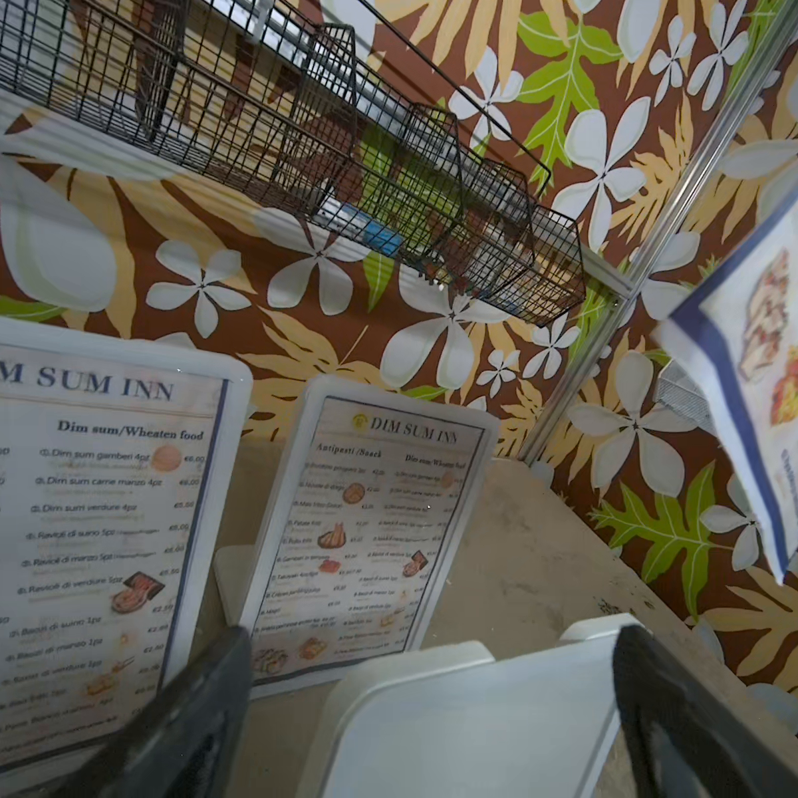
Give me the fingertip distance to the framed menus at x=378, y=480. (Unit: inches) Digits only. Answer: 8.7
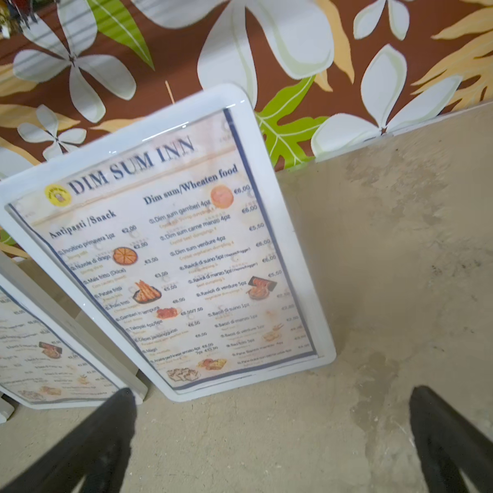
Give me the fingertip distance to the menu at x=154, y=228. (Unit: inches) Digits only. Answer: 5.0
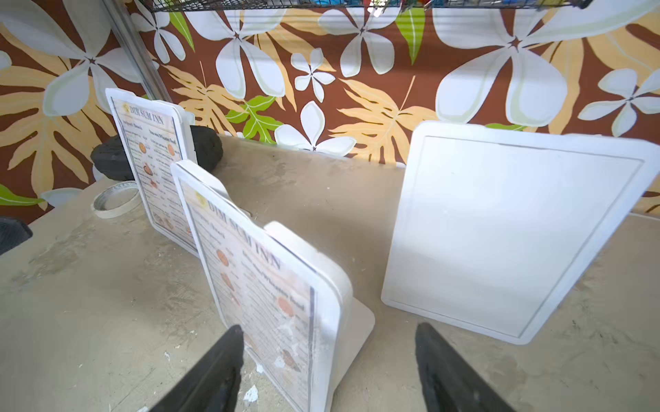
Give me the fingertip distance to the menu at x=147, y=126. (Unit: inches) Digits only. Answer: 13.6
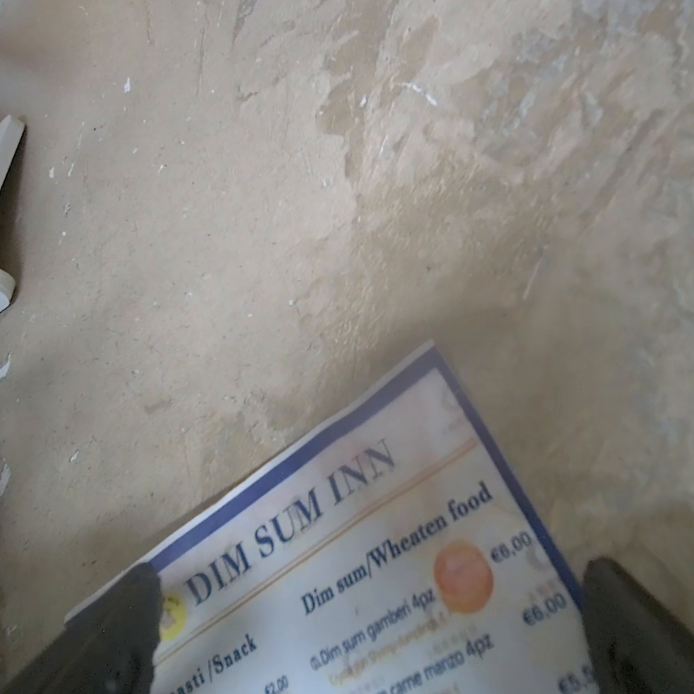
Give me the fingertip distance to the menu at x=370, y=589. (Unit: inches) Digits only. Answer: 1.2
